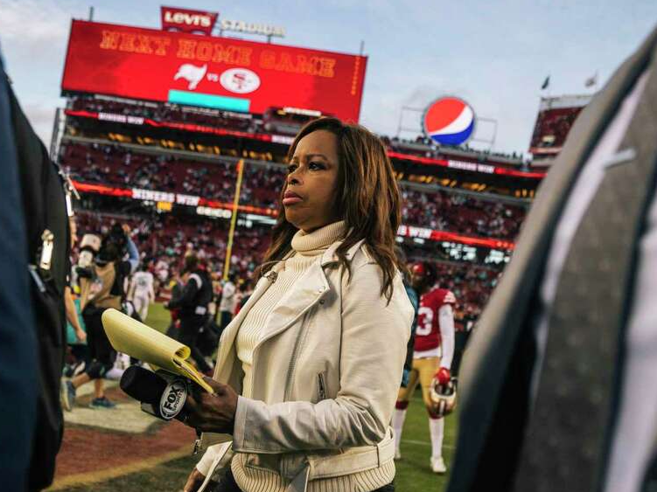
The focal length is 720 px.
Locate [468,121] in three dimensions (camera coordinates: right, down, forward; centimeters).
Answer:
(879, -781, 4660)

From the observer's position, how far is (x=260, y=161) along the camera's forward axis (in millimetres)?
47767

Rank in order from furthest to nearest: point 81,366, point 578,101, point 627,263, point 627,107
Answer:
point 578,101 → point 81,366 → point 627,107 → point 627,263

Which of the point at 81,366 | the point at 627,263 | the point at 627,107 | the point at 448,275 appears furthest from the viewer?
the point at 448,275

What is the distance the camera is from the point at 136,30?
4760 centimetres

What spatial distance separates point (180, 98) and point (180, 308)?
128 ft

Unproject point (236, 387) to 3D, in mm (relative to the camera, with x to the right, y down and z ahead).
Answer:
(-313, 483, 2418)

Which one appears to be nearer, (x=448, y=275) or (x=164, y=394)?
(x=164, y=394)

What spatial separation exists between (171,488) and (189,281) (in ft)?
16.4

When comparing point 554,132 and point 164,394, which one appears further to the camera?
point 554,132

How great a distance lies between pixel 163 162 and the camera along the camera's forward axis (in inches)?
1884

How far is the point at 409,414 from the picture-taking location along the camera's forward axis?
38.5 ft

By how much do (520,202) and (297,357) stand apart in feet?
159

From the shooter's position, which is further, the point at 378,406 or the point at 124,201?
the point at 124,201

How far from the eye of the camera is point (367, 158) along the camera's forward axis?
2.33 m

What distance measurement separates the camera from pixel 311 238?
233 centimetres

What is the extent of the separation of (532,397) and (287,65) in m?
48.0

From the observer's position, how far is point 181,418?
1982 millimetres

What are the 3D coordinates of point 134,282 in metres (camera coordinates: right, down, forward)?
(-4.15, 0.78, 15.15)

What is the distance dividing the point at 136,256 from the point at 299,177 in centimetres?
876

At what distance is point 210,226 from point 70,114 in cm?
1140

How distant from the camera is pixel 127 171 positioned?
47053 millimetres

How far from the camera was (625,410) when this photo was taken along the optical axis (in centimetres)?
73
